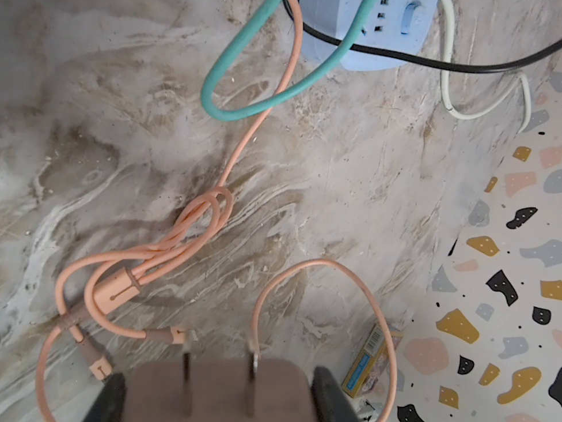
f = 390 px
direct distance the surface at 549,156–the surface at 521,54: 22.3 cm
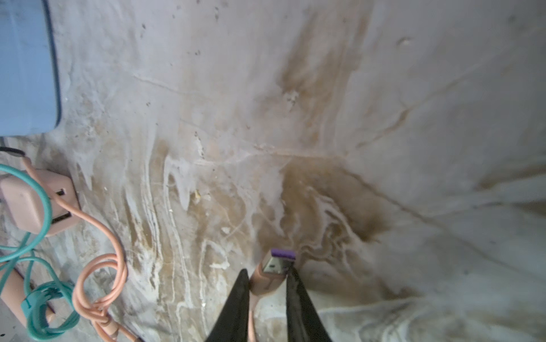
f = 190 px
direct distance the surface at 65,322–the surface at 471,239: 32.9 cm
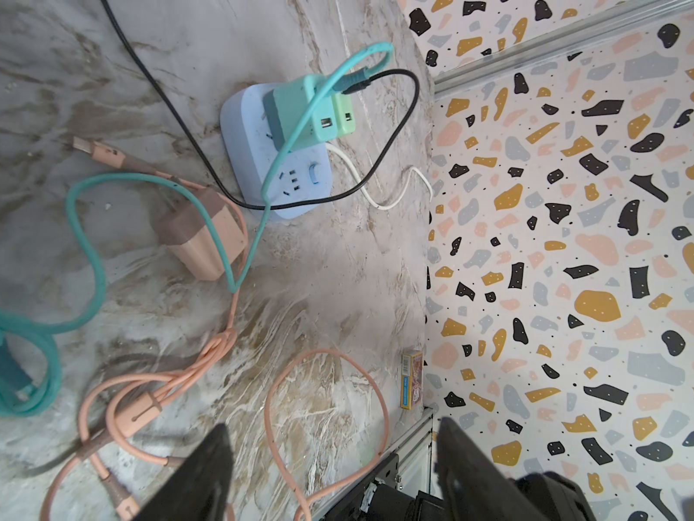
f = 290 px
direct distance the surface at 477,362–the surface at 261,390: 55.4 cm
